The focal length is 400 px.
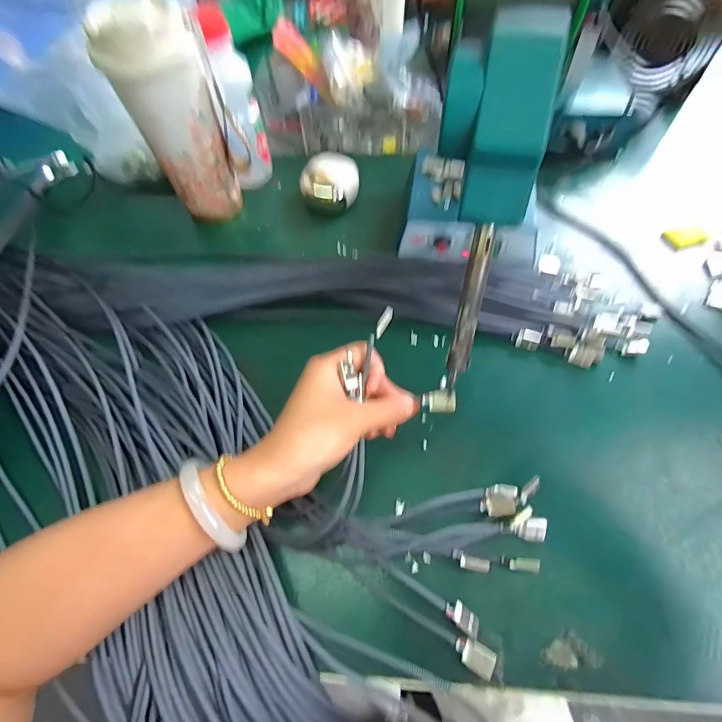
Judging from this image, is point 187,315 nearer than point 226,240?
Yes

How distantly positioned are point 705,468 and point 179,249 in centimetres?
54.1

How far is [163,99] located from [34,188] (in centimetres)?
27.1

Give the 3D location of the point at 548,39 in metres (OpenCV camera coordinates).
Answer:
(0.087, -0.149, 0.184)

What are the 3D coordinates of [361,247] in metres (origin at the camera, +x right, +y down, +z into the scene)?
(0.001, -0.123, 0.431)

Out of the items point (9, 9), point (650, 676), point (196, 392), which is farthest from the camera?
point (9, 9)

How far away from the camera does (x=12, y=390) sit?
338 millimetres

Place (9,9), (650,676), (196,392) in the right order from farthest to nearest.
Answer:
(9,9) → (196,392) → (650,676)

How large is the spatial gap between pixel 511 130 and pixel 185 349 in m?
0.309

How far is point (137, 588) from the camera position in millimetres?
243

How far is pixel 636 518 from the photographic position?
0.286 meters

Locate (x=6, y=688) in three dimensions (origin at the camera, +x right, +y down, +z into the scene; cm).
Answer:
(-19.0, 17.5, 21.2)

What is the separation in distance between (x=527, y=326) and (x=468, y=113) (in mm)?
208

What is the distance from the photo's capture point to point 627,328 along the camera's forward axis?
0.356 m

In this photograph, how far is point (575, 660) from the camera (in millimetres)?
244

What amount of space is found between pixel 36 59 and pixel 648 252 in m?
0.671

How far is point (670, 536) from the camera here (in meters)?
0.278

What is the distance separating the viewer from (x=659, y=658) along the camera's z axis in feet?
0.792

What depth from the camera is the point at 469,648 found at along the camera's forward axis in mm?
246

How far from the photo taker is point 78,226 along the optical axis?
465 mm

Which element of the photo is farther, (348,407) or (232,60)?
(232,60)

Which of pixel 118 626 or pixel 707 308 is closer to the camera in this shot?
pixel 118 626

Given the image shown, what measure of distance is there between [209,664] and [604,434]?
33.0 cm
